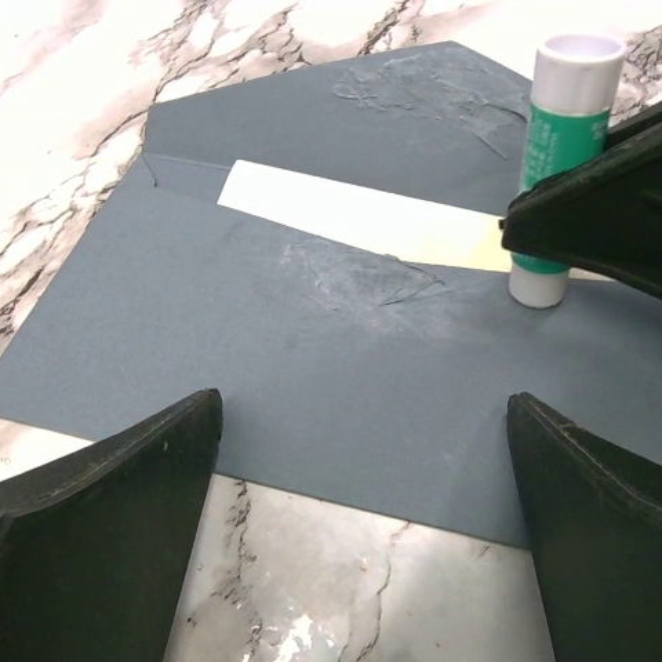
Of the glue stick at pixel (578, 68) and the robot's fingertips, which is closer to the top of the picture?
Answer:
the glue stick at pixel (578, 68)
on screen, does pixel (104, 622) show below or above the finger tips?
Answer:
below
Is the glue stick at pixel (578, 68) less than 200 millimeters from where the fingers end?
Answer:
yes
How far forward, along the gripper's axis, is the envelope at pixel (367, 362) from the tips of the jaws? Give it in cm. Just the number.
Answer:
1.7
